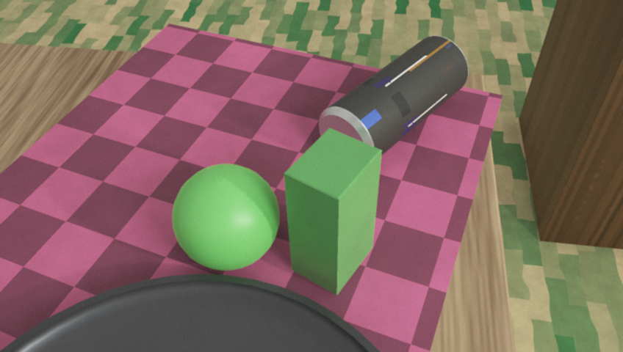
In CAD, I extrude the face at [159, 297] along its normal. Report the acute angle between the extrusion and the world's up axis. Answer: 34°
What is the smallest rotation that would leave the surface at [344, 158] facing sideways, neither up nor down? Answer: 90°
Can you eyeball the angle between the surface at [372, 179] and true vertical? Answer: 0°
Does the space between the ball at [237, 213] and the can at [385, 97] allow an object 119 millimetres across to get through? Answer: no
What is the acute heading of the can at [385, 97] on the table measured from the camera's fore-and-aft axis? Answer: 44°
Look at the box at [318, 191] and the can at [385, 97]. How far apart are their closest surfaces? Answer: 51 millimetres
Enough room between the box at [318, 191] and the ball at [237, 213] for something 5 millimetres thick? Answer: yes
